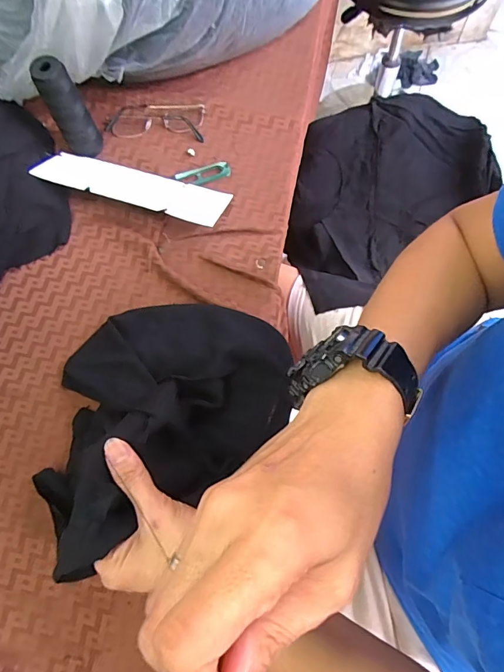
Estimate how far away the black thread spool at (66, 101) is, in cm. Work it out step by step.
Edges: (40, 56), (95, 157)
Physical size ≈ 13.3 cm
Apparent size = √((95 - 40)² + (157 - 56)²) = 115 px
Focal length ≈ 420 px
Depth = focal length × physical size / apparent size = 420 × 13.3 / 115 = 48.6 cm
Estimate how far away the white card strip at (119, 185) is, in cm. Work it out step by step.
Edges: (39, 163), (224, 212)
Physical size ≈ 22.9 cm
Apparent size = √((224 - 39)² + (212 - 163)²) = 191 px
Depth = focal length × physical size / apparent size = 420 × 22.9 / 191 = 50.4 cm
